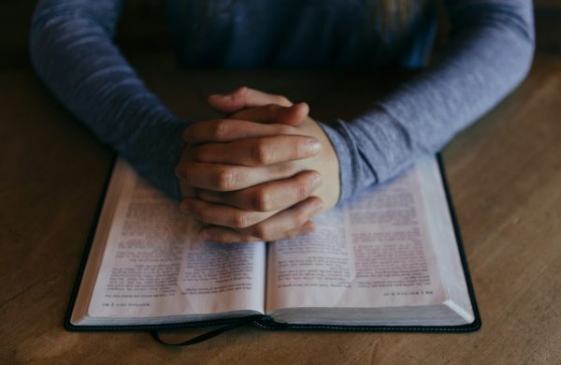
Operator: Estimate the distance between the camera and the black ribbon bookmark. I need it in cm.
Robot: 54.1 centimetres
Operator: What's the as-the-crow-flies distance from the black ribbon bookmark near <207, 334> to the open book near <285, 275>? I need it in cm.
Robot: 6.8 centimetres
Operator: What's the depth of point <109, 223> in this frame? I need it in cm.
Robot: 60.7 centimetres
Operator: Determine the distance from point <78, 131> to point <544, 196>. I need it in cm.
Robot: 38.9 centimetres
